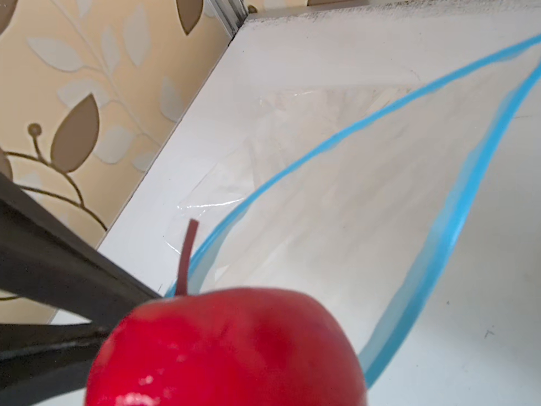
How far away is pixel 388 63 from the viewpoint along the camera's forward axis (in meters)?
0.424

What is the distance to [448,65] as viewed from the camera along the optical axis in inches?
15.13

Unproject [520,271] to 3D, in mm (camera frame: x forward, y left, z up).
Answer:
(270, -165, -44)

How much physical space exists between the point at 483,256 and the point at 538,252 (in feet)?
0.102

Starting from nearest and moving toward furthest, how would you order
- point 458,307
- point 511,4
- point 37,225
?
1. point 37,225
2. point 458,307
3. point 511,4

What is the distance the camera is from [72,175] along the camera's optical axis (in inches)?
20.35

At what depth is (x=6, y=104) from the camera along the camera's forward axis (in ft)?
1.422

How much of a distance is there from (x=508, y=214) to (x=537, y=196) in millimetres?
22

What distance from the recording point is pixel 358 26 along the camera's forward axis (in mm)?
476

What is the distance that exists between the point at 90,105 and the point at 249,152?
0.255 m

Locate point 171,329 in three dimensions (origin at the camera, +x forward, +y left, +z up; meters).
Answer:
(0.066, 0.018, -0.022)

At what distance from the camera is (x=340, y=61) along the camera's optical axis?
460 millimetres

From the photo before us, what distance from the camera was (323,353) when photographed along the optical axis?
7.1cm

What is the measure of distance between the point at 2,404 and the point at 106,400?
5.2cm

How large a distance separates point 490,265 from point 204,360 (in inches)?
10.71

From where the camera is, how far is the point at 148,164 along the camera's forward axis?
613 millimetres

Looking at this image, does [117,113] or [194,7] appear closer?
[117,113]

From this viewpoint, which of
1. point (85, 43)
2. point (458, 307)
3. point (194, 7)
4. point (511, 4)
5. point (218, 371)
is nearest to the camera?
point (218, 371)

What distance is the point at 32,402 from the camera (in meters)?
0.094

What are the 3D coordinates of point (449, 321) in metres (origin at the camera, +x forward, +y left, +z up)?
(0.272, -0.122, -0.077)

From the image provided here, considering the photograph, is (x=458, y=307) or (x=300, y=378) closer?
(x=300, y=378)

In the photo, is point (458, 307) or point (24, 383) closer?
point (24, 383)

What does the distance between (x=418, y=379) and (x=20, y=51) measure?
530 millimetres
